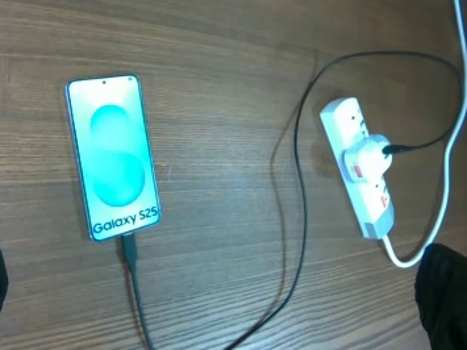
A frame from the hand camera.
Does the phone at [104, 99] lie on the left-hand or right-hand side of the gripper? Left
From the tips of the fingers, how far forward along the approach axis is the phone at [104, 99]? 11.0 inches
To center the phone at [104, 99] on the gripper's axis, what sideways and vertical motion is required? Left: 4.0 inches and down: 3.3 inches
